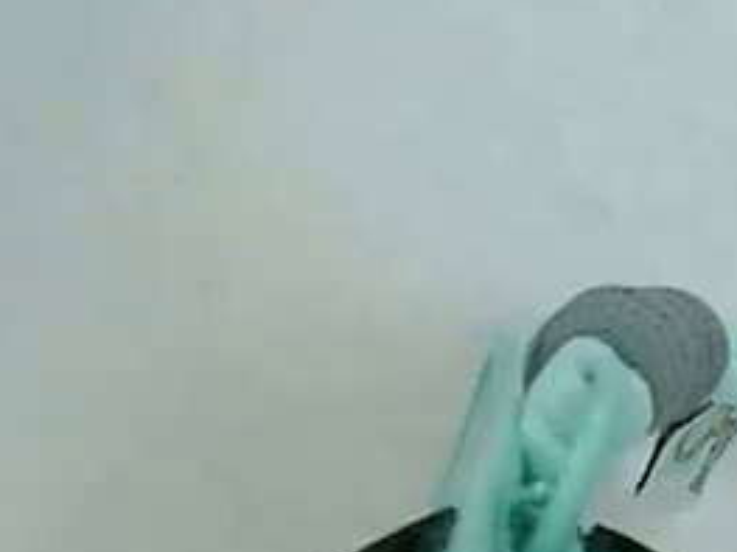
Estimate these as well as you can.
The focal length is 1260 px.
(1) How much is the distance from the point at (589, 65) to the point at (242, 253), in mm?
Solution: About 103 millimetres
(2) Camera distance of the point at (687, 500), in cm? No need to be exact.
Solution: About 27 centimetres
